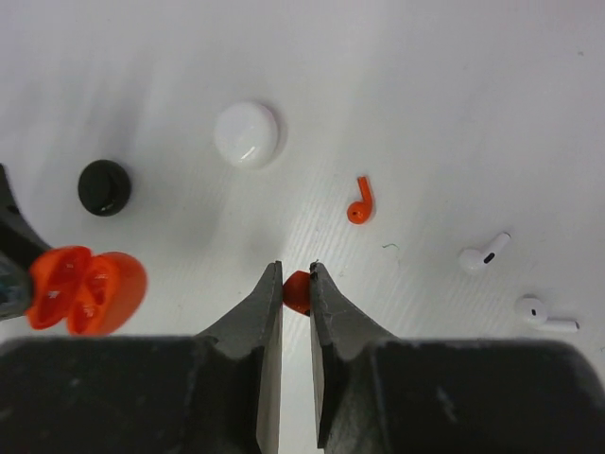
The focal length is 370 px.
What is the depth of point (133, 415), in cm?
3.0
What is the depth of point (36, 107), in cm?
35.9
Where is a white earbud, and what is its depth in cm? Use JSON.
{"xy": [530, 309], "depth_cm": 21.4}
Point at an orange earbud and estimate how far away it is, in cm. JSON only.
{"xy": [360, 210], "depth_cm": 24.3}
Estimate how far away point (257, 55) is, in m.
0.278
